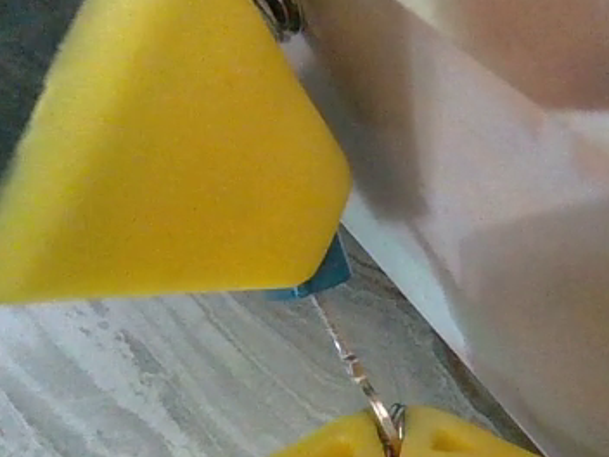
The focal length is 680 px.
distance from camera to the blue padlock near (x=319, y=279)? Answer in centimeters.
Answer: 8.5 centimeters
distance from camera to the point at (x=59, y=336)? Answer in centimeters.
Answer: 15.9 centimeters
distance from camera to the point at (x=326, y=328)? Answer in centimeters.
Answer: 14.5 centimeters
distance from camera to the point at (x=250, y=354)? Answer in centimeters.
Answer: 14.7 centimeters
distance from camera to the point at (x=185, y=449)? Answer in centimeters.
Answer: 14.0 centimeters
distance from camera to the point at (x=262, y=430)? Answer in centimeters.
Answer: 13.9 centimeters
